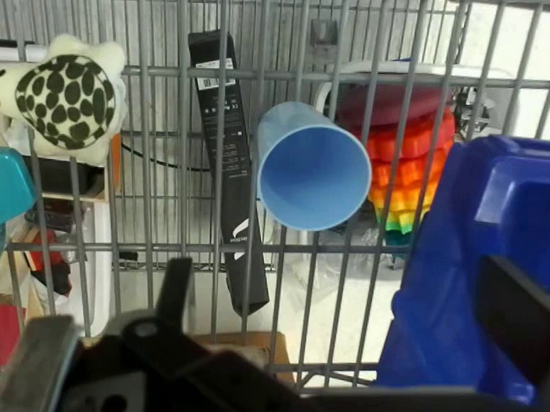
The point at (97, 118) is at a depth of 250 mm.
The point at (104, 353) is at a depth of 111 mm.
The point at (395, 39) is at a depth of 983 mm.
